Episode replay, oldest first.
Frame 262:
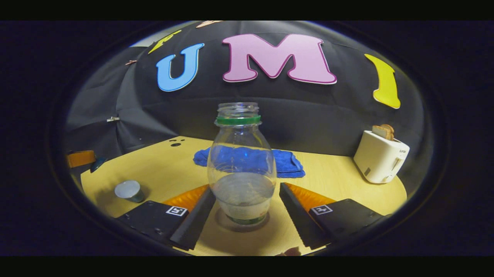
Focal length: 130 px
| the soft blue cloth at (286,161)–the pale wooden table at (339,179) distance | 19 centimeters. |
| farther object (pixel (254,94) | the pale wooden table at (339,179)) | Pixel (254,94). |
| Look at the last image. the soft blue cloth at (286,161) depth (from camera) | 38 centimeters. |
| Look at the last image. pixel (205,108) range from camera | 52 centimeters. |
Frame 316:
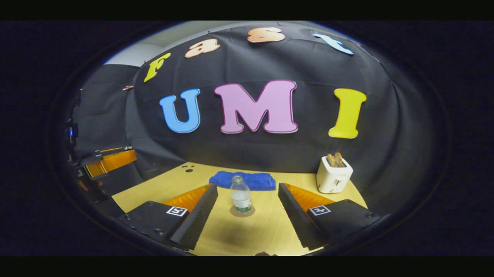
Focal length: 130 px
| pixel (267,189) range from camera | 55 centimeters. |
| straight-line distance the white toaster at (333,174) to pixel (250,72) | 64 centimeters. |
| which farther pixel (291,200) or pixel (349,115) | Pixel (349,115). |
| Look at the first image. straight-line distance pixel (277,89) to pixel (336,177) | 38 centimeters. |
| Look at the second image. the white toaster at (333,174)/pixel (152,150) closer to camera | The white toaster at (333,174). |
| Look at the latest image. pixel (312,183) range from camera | 56 centimeters. |
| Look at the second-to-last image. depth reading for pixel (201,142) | 60 centimeters. |
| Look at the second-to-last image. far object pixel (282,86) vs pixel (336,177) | Pixel (282,86). |
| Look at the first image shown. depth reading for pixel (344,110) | 35 centimeters. |
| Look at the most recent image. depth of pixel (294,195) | 11 centimeters. |
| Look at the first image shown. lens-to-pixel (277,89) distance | 39 centimeters. |
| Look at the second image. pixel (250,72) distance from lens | 50 centimeters. |
